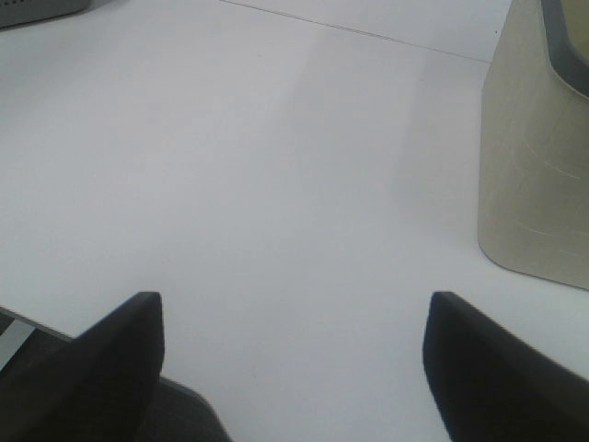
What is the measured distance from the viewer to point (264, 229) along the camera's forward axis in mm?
447

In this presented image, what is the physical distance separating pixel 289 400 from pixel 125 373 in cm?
27.7

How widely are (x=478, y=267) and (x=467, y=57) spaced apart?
1.189ft

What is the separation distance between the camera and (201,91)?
57.9 centimetres

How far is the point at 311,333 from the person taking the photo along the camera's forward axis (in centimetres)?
38.1

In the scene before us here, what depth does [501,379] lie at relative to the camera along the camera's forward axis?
8.4cm

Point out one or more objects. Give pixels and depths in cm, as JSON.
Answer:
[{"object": "beige box", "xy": [538, 157], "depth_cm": 34.5}]

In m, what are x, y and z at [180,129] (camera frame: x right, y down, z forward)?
(-0.131, -0.087, 0.533)

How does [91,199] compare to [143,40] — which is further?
[143,40]

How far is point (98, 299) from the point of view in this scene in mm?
390

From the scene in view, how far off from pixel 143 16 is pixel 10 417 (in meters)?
0.72

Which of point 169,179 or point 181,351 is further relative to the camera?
point 169,179

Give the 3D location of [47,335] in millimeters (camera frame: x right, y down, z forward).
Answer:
(-198, 105, 373)

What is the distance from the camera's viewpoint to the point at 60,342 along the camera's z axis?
14.56 inches

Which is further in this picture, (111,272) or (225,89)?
(225,89)

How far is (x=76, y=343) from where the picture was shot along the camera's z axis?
0.09m

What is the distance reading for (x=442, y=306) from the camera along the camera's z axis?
10.9cm

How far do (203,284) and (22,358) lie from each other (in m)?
0.15
